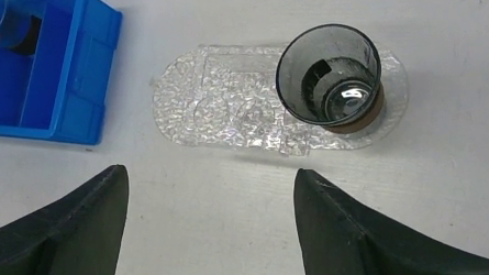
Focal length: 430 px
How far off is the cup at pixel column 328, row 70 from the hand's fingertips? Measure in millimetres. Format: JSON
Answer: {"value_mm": 279}
